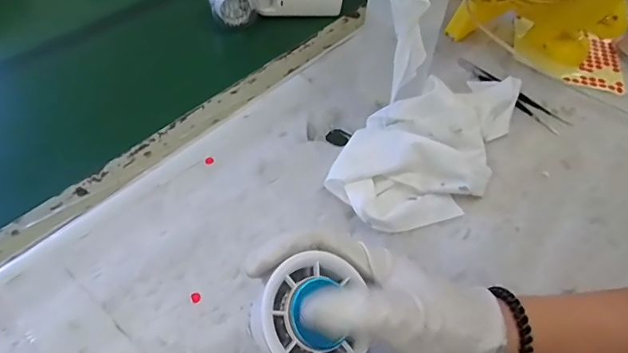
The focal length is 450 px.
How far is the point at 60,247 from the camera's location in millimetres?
334

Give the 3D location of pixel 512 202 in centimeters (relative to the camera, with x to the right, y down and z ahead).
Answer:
(16.8, 2.0, 38.6)

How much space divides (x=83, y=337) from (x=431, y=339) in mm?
224

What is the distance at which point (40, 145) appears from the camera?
739 millimetres

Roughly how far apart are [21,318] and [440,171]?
1.085 feet

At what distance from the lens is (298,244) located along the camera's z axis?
24.5 centimetres

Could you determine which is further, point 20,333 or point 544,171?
point 544,171

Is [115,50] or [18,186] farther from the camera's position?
[115,50]

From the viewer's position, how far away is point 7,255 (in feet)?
1.12

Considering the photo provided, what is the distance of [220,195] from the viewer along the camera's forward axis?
0.38 metres

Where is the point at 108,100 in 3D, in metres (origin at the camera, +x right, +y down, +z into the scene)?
(-0.396, -0.148, 0.834)

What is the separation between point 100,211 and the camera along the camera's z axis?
0.35 m

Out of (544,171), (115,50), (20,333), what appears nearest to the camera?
(20,333)

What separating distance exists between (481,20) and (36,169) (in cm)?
71.7

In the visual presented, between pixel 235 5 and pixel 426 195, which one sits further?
pixel 235 5

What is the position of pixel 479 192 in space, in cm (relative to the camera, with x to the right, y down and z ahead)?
(14.0, 1.2, 38.5)

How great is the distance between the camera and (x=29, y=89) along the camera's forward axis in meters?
0.71

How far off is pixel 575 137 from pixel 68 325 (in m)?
0.46

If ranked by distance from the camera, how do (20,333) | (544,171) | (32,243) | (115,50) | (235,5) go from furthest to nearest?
(115,50) → (235,5) → (544,171) → (32,243) → (20,333)

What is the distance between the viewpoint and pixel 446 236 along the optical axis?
0.36 metres

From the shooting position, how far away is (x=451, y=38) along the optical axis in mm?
536

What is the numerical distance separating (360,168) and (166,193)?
0.537 feet

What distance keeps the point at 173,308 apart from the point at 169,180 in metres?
0.11
